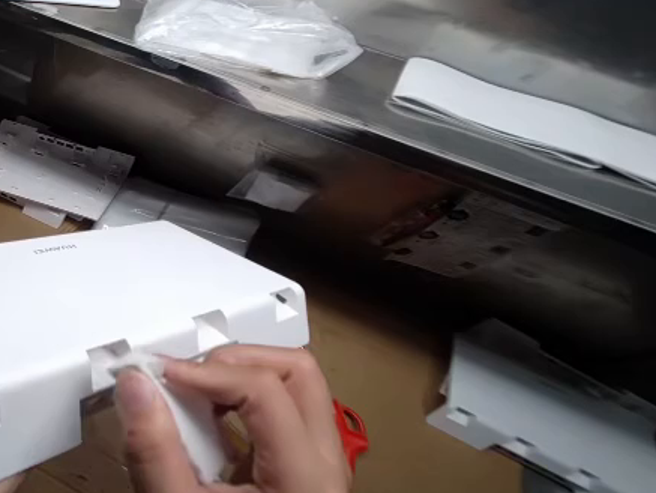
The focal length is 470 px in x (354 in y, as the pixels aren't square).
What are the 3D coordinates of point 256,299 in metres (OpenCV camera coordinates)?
(-0.040, 0.041, 0.293)

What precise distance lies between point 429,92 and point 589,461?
0.585 metres

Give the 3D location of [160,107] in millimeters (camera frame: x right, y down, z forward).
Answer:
(-255, -300, 729)

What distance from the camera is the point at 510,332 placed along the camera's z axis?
2.664ft

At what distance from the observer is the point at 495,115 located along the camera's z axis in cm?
43.9

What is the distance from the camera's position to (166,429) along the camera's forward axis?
18.3 centimetres

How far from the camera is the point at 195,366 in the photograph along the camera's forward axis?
0.193m

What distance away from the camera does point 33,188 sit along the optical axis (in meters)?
0.556

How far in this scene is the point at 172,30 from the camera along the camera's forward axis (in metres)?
0.328

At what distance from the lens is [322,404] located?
8.20 inches

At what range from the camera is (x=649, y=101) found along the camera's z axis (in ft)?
1.577

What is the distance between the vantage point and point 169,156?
0.700 meters

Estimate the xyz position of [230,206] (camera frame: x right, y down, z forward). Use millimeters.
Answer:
(-130, -72, 697)
